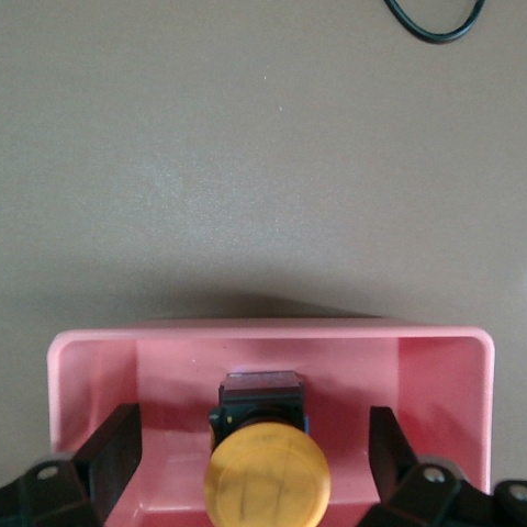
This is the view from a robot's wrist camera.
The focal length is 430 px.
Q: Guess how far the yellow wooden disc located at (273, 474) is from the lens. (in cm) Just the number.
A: 12.6
